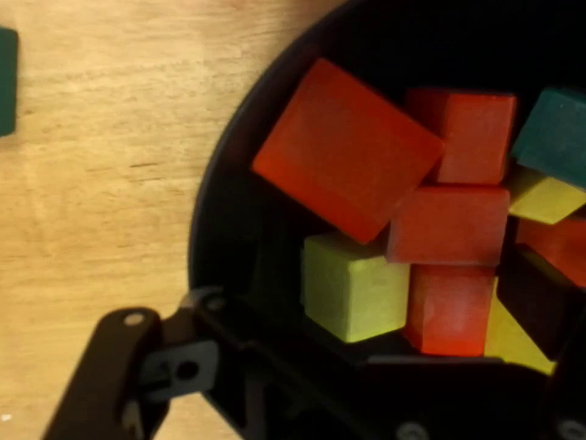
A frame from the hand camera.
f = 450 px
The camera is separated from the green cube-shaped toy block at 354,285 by 154 millimetres.
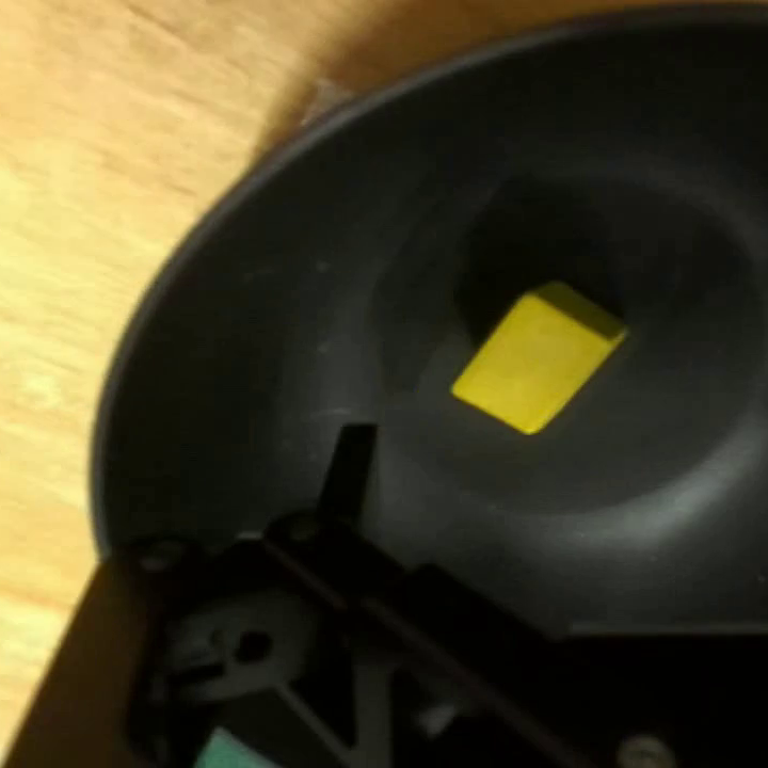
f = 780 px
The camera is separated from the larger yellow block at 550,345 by 151 millimetres.
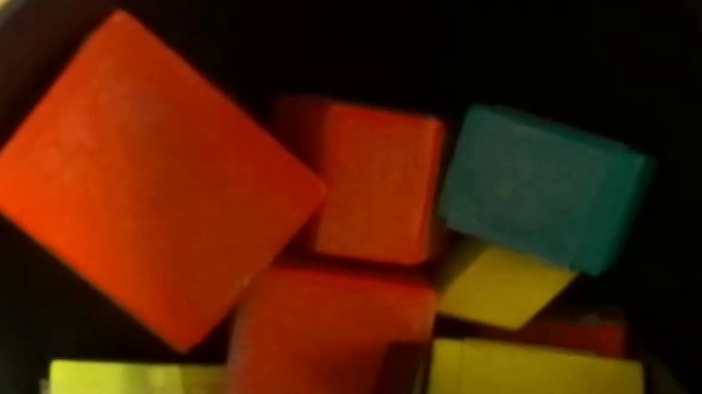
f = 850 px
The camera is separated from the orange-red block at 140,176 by 142 millimetres.
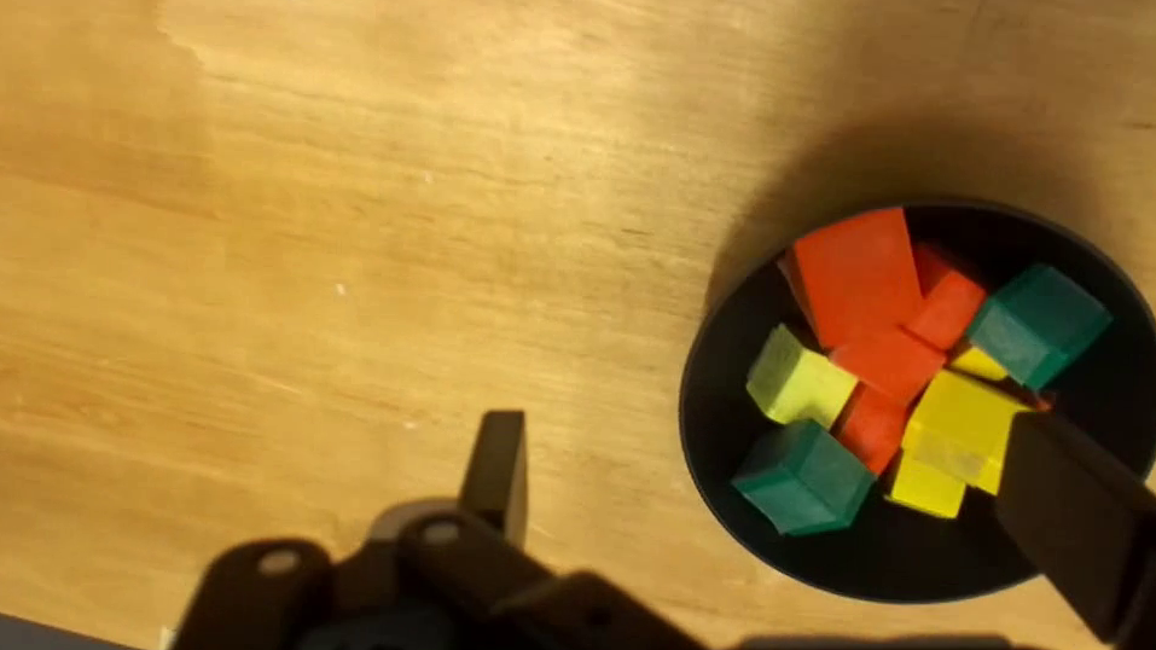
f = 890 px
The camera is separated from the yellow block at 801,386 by 359 millimetres.
